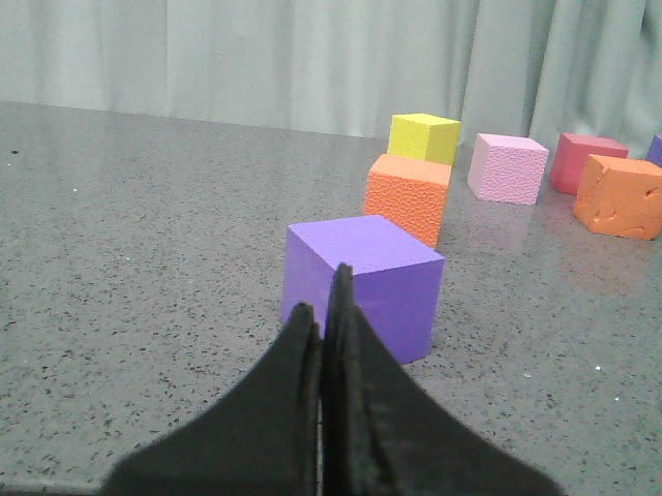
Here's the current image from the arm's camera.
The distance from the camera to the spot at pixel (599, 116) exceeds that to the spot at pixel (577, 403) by 52.2 cm.
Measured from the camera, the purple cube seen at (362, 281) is 22.9 cm away.
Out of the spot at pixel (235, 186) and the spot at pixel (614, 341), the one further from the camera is the spot at pixel (235, 186).
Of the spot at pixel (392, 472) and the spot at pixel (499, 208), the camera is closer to the spot at pixel (392, 472).
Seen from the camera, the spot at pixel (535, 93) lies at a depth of 76.3 cm.
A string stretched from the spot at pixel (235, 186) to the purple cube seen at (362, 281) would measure 29.8 cm.
